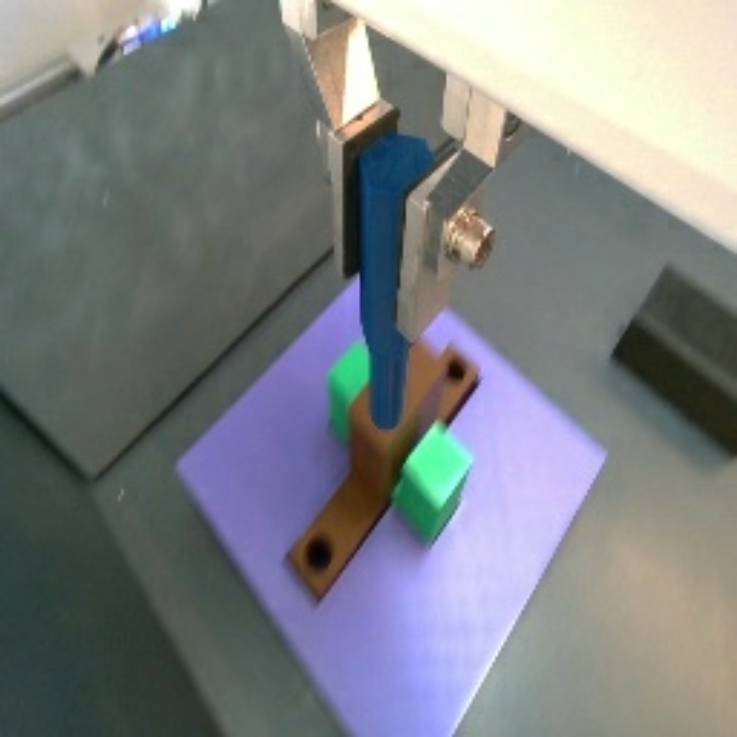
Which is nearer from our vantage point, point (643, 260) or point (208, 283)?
point (208, 283)

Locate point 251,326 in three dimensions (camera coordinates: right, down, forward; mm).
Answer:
(-109, -34, 456)

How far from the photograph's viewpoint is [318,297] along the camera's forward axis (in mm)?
472

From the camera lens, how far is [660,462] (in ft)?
1.282

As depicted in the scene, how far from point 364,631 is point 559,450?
0.576ft

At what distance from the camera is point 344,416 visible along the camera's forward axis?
31.6 centimetres

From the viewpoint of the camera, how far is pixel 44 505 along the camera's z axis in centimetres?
31.5

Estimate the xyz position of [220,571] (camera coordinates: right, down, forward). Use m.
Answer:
(-0.110, 0.118, 0.353)

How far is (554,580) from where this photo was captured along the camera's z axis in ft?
1.147

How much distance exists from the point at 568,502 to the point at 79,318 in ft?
1.301

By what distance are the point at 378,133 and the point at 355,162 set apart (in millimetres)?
10

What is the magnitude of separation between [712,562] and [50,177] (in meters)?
0.571

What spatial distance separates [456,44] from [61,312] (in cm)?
38.4

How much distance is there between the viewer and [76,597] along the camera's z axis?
0.913 feet

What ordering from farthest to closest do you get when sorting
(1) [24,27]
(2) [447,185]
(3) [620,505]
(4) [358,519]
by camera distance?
(1) [24,27]
(3) [620,505]
(4) [358,519]
(2) [447,185]

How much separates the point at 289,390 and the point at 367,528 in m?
0.108

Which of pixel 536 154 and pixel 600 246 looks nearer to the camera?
pixel 600 246

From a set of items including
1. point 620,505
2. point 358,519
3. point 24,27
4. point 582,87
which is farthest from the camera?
point 24,27

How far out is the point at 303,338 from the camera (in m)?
0.382

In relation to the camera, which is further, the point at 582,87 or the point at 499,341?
the point at 499,341

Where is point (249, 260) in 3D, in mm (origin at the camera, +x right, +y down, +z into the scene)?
(-109, -82, 442)

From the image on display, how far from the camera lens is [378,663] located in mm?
277

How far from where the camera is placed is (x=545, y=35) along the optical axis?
0.068m
